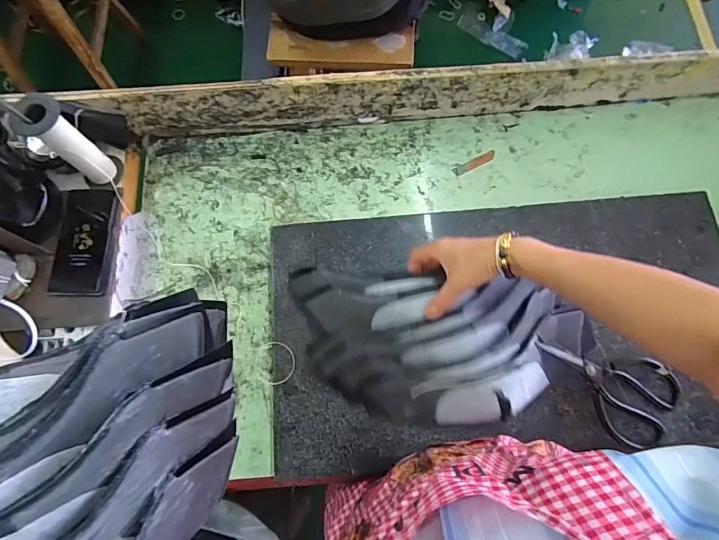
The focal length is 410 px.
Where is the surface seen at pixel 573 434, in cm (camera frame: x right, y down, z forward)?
(26.8, 20.6, 51.2)

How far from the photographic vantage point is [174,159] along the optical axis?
2.198ft

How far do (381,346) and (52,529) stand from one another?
1.102ft

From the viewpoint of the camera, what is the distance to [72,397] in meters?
0.24

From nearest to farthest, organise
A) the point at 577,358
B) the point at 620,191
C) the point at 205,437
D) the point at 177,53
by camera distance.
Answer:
the point at 205,437, the point at 577,358, the point at 620,191, the point at 177,53

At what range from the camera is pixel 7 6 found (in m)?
1.56

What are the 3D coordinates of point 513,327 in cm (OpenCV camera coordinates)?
(18.7, 7.0, 49.8)

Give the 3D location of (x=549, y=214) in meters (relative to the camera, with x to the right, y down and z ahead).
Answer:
(0.274, -0.080, 0.589)

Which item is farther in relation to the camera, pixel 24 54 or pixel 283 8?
pixel 24 54

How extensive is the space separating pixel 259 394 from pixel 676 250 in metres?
0.61

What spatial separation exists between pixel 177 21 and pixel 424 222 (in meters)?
1.77

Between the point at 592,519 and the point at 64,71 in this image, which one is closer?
the point at 592,519

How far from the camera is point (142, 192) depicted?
653 mm

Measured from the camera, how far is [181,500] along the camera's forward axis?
261mm

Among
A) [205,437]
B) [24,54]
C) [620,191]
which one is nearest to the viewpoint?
[205,437]

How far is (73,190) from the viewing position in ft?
2.03

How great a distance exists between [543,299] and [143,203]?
0.61 meters

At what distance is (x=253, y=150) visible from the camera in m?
0.67

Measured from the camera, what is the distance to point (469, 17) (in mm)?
1690

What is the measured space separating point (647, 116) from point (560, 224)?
0.892 feet

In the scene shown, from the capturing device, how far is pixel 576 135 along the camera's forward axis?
2.167ft

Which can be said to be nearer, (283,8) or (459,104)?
(459,104)

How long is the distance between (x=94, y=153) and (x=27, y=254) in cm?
16.6
